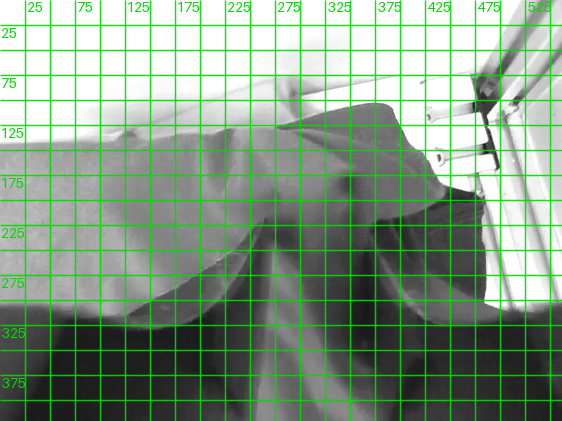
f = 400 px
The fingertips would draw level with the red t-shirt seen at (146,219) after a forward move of 2 cm.
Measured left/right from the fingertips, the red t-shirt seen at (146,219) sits 7 cm left.
